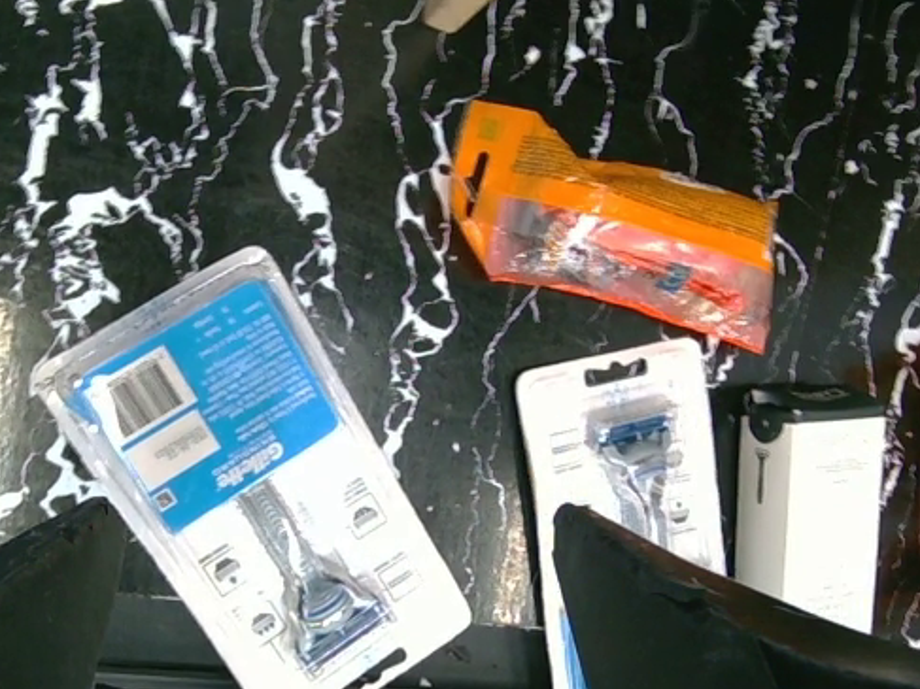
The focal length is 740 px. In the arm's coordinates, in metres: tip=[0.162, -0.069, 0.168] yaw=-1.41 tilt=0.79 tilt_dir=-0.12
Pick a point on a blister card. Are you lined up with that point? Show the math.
Blister card: pixel (204, 406)
Spot straight below the gripper: (245, 433)
Gap right in the picture ≈ -0.015 m
Gap up in the picture ≈ 0.011 m
Picture right, in the arm's axes = (cos(yaw), sin(yaw)) = (cos(-1.41), sin(-1.41)) = (0.160, -0.987)
Picture up, in the arm's axes = (-sin(yaw), cos(yaw)) = (0.987, 0.160)
Move = gap right × picture right + gap up × picture up = -0.015 × (0.160, -0.987) + 0.011 × (0.987, 0.160) = (0.008, 0.017) m
Target = tip + move = (0.162, -0.069) + (0.008, 0.017) = (0.170, -0.052) m
Length of the move = √(0.008² + 0.017²) = 0.019 m
Lined up (within 0.02 m)? 0.019 < 0.02, so yes
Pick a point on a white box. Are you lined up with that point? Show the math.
White box: pixel (809, 436)
Spot straight below the gripper: (245, 433)
Gap right in the picture ≈ 0.263 m
Gap up in the picture ≈ -0.005 m
Picture right, in the arm's axes = (cos(yaw), sin(yaw)) = (cos(-1.41), sin(-1.41)) = (0.160, -0.987)
Picture up, in the arm's axes = (-sin(yaw), cos(yaw)) = (0.987, 0.160)
Move = gap right × picture right + gap up × picture up = 0.263 × (0.160, -0.987) + (-0.005) × (0.987, 0.160) = (0.037, -0.260) m
Target = tip + move = (0.162, -0.069) + (0.037, -0.260) = (0.199, -0.329) m
Length of the move = √(0.037² + (-0.260)²) = 0.263 m
Lined up (within 0.02 m)? 0.263 ≥ 0.02, so no
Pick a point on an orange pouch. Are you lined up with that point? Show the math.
Orange pouch: pixel (654, 242)
Spot straight below the gripper: (245, 433)
Gap right in the picture ≈ 0.175 m
Gap up in the picture ≈ 0.081 m
Picture right, in the arm's axes = (cos(yaw), sin(yaw)) = (cos(-1.41), sin(-1.41)) = (0.160, -0.987)
Picture up, in the arm's axes = (-sin(yaw), cos(yaw)) = (0.987, 0.160)
Move = gap right × picture right + gap up × picture up = 0.175 × (0.160, -0.987) + 0.081 × (0.987, 0.160) = (0.108, -0.160) m
Target = tip + move = (0.162, -0.069) + (0.108, -0.160) = (0.270, -0.229) m
Length of the move = √(0.108² + (-0.160)²) = 0.193 m
Lined up (within 0.02 m)? 0.193 ≥ 0.02, so no
